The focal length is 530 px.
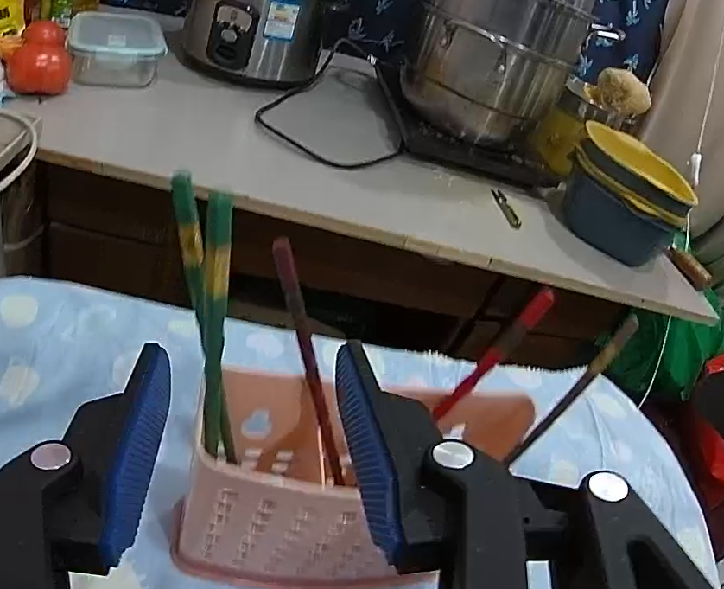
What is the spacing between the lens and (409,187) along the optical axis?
2.341 feet

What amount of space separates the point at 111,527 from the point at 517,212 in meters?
0.77

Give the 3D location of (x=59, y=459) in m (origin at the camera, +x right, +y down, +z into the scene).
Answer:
(-0.047, 0.028, 0.073)

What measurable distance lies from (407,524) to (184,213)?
15.9cm

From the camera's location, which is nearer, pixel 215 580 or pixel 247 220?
pixel 215 580

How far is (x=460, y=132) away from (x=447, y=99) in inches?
2.17

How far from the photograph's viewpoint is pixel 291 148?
2.255 feet

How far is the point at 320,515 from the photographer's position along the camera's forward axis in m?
0.24

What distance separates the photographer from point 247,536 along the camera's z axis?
0.26 m

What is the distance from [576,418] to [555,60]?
51.0 cm

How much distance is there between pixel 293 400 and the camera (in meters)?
0.27

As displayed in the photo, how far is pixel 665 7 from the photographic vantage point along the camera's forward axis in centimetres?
91.2

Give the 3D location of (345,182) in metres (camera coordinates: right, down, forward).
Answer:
(-0.020, -0.142, 0.665)

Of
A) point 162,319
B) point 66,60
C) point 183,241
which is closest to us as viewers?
point 183,241

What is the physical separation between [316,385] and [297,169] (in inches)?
17.16

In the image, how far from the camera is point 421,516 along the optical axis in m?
0.08

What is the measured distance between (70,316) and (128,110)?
365 millimetres

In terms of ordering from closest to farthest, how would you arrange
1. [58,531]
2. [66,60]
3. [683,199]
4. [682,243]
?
[58,531] < [66,60] < [683,199] < [682,243]

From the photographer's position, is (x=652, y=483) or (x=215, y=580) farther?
(x=652, y=483)

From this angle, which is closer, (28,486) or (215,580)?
(28,486)

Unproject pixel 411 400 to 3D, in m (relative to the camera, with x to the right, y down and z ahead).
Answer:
(0.010, 0.021, 0.104)

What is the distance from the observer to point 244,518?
9.51 inches

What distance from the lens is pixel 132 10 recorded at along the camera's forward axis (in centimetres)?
95.9
